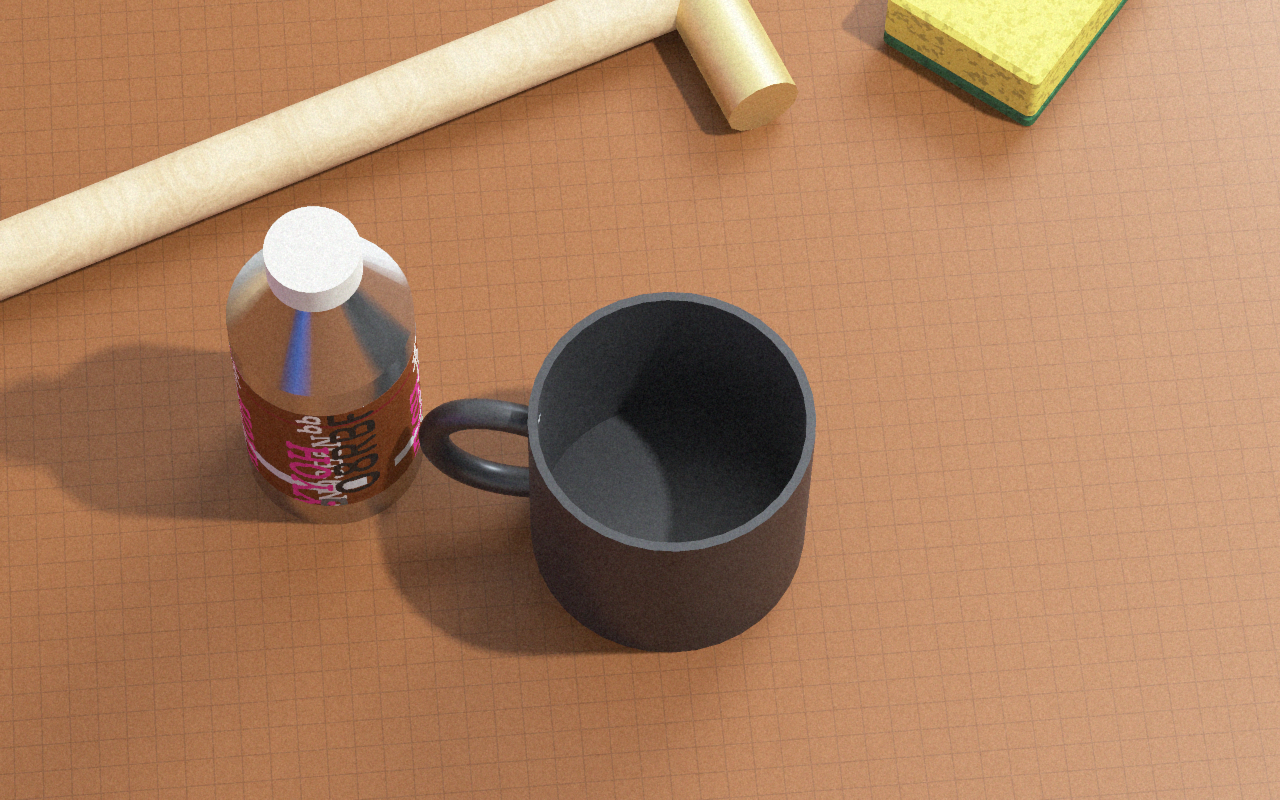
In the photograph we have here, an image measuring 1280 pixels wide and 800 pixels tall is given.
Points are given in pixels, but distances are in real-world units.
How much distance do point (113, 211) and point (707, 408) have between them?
8.32 inches

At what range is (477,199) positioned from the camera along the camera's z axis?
1.480m

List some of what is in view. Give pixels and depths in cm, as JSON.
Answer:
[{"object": "bottle", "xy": [326, 369], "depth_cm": 133.4}]

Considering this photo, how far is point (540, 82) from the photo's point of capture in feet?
4.888

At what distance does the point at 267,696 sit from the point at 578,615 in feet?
0.344

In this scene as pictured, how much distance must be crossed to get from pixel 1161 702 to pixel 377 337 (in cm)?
28.5

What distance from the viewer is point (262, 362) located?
4.390 feet

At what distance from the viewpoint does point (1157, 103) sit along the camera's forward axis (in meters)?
1.500

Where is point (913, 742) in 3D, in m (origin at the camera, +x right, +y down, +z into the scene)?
(0.089, 0.111, 1.393)

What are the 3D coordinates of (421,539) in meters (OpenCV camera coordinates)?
(-0.072, 0.046, 1.423)

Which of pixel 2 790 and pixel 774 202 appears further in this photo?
pixel 774 202

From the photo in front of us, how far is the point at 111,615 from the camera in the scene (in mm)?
1410

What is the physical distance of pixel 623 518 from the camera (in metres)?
1.423

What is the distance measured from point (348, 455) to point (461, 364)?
3.36 inches

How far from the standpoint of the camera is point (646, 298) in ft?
4.503

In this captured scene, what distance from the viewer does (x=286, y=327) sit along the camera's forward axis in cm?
132.7

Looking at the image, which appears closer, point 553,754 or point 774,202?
point 553,754
